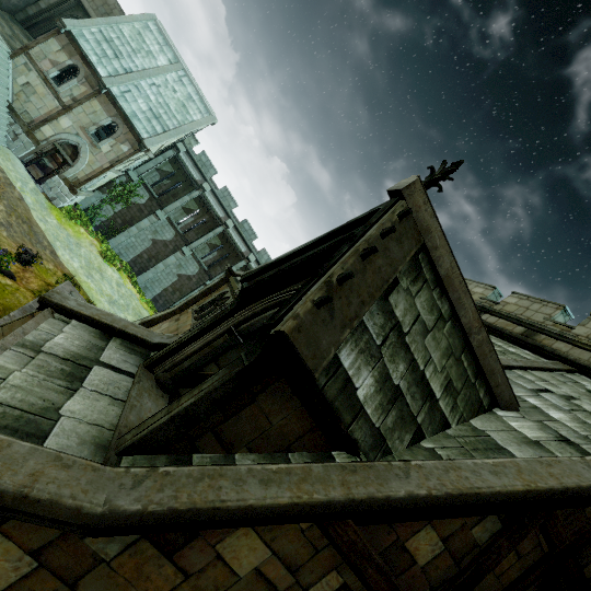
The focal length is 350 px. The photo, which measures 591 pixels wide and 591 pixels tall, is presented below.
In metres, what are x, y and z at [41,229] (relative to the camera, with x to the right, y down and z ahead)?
(-14.73, -3.88, 19.69)

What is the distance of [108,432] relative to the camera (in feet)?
14.7

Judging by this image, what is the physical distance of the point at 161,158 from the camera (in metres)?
28.2

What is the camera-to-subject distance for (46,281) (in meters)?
16.2

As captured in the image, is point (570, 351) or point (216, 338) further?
point (570, 351)

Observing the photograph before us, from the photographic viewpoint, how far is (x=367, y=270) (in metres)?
4.85

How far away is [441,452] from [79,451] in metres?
4.84

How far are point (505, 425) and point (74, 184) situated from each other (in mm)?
27256

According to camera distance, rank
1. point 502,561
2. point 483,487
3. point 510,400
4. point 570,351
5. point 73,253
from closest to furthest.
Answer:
point 483,487 < point 502,561 < point 510,400 < point 570,351 < point 73,253

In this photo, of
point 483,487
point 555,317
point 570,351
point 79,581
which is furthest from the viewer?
point 555,317

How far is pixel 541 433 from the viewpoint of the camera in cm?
651

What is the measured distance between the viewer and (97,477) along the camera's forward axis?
3529 mm

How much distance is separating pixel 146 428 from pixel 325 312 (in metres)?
2.56

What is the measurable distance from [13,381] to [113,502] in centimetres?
226

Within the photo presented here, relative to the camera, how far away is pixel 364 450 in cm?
478

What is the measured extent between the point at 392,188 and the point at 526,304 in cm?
1072

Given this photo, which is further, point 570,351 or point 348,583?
point 570,351

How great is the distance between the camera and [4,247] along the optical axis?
15386 mm

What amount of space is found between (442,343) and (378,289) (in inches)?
78.3

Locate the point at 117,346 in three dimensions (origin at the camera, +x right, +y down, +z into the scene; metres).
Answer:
(-3.34, 0.93, 6.55)

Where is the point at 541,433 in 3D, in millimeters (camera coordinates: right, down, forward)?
(4372, 2442, 6509)

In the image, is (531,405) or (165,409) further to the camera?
(531,405)

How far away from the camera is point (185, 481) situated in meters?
3.76
